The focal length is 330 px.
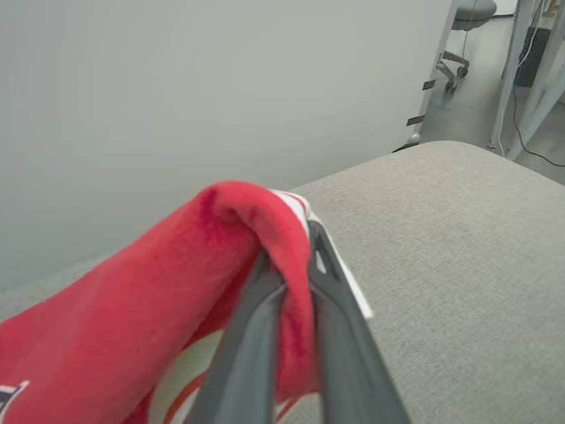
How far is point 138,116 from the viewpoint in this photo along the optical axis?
498 millimetres

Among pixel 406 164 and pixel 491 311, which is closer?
pixel 491 311

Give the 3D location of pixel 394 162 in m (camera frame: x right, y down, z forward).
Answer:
(0.192, -0.085, 0.566)

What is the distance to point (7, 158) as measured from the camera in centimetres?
44.6

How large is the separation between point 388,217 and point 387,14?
409 millimetres

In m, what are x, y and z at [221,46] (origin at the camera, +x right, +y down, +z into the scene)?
(-0.094, -0.252, 0.495)

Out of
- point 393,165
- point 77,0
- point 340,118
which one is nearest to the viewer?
point 77,0

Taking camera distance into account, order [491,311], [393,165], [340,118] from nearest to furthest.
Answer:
[491,311] < [393,165] < [340,118]

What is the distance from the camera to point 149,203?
59.7 centimetres

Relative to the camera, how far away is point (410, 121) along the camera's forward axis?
820 mm

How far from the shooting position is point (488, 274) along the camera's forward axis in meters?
0.37

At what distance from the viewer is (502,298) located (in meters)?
0.34

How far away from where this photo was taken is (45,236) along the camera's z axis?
0.54 meters

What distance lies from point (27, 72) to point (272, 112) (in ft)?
1.20

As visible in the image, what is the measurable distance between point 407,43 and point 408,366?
0.63 meters

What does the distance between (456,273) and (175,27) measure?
1.577 feet

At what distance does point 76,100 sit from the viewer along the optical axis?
1.460 ft

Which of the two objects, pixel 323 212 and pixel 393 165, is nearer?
pixel 323 212

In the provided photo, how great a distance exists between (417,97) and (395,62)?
0.14 metres

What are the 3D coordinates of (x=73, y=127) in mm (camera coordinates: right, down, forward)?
(-300, -122, 464)

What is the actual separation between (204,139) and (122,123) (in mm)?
133

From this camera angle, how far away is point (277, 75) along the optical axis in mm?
569
